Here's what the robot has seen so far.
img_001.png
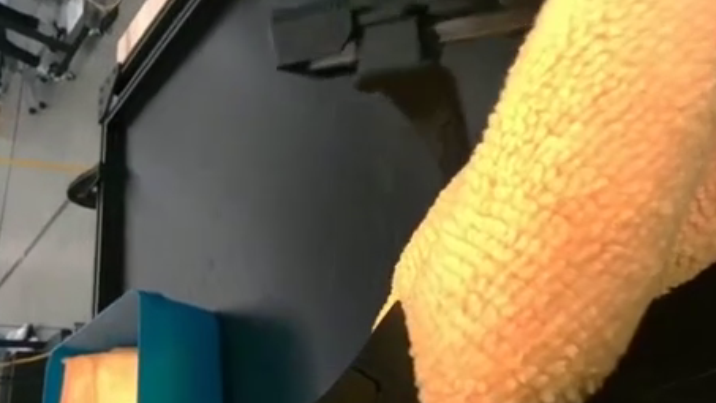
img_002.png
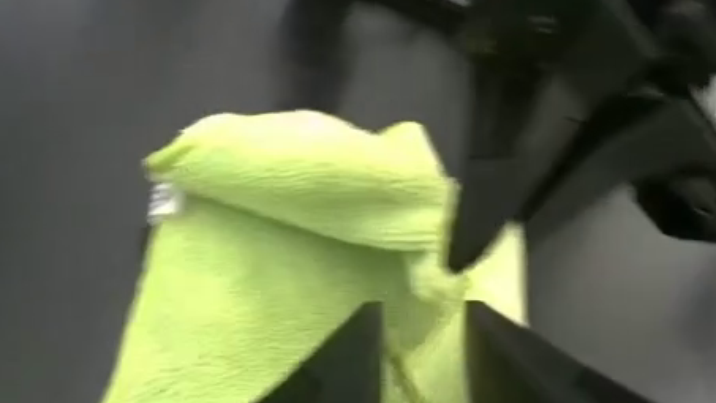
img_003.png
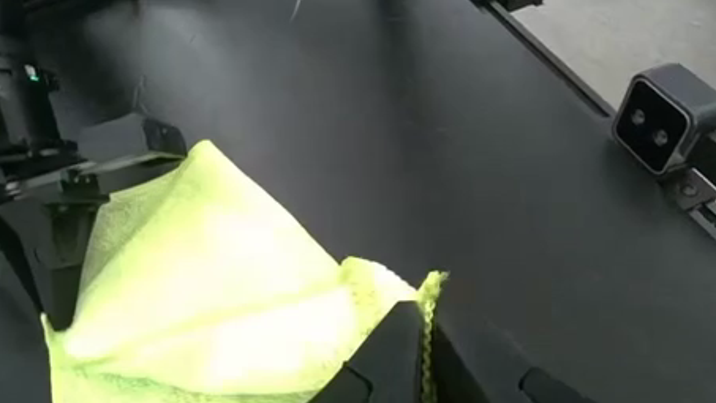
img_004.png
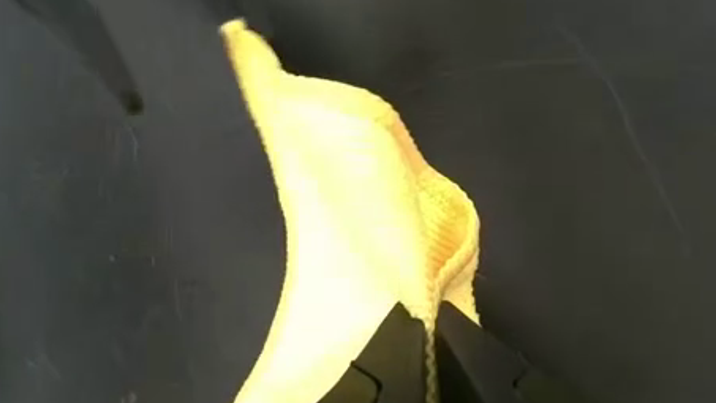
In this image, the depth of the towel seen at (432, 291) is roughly 10.7 centimeters.
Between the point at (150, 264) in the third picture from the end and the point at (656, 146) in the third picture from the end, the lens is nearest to the point at (656, 146) in the third picture from the end.
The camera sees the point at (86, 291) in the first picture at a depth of 279.6 centimeters.
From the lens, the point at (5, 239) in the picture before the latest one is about 28.1 centimeters away.
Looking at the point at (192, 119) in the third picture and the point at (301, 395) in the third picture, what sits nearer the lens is the point at (301, 395) in the third picture.
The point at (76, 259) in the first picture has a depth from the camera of 300.2 centimeters.
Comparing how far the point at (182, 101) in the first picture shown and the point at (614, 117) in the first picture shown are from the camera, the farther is the point at (182, 101) in the first picture shown.
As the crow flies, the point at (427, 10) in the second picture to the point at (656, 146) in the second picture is 36.9 centimeters.
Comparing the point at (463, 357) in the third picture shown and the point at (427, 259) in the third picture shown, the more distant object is the point at (427, 259) in the third picture shown.
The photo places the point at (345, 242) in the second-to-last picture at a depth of 29.7 centimeters.
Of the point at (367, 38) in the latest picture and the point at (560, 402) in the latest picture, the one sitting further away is the point at (367, 38) in the latest picture.
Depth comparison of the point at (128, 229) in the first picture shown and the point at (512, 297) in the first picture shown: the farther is the point at (128, 229) in the first picture shown.
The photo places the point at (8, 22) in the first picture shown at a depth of 393.5 centimeters.
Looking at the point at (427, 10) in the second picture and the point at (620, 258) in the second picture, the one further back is the point at (427, 10) in the second picture.
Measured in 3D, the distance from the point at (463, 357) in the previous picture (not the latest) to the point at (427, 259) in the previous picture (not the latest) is 20.6 centimeters.
